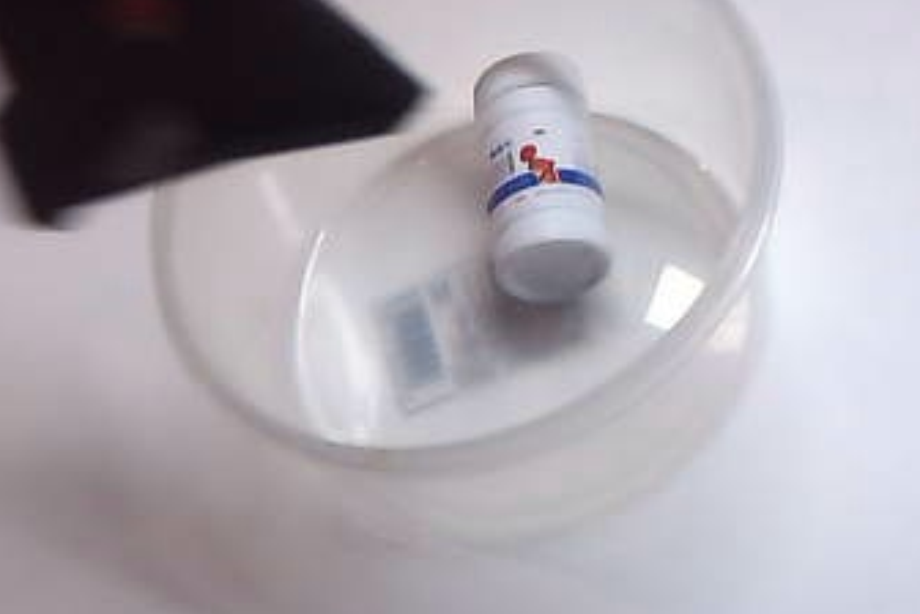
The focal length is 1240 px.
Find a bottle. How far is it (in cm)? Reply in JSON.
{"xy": [532, 111], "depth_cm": 33.8}
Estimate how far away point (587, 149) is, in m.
0.341
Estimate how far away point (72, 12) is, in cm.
16.3
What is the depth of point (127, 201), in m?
0.411
